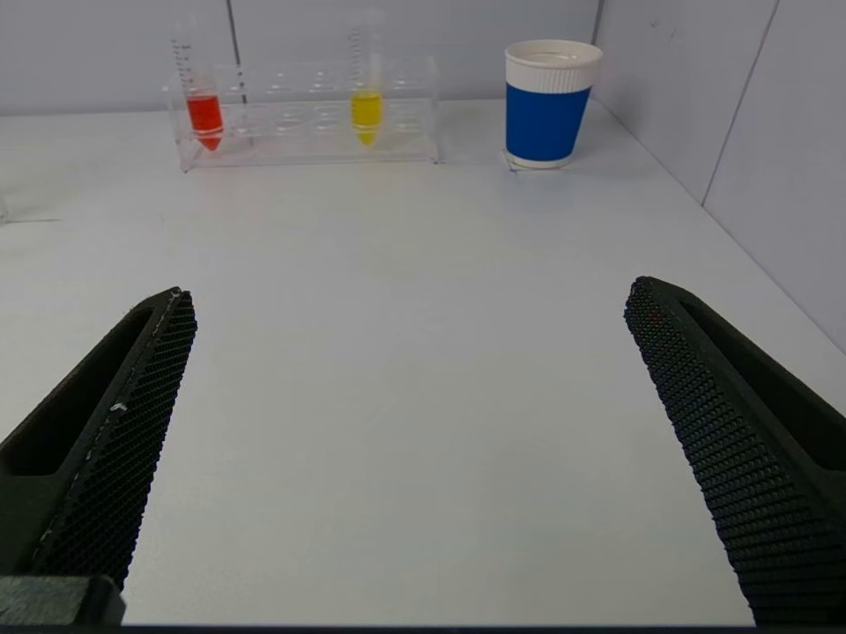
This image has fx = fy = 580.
Which side of the graduated test tube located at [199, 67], right or left in the camera view, faces away from the blue-and-white cup?
left
To help someone find the graduated test tube, should I tell them to look right of the blue-and-white cup in the image?
no
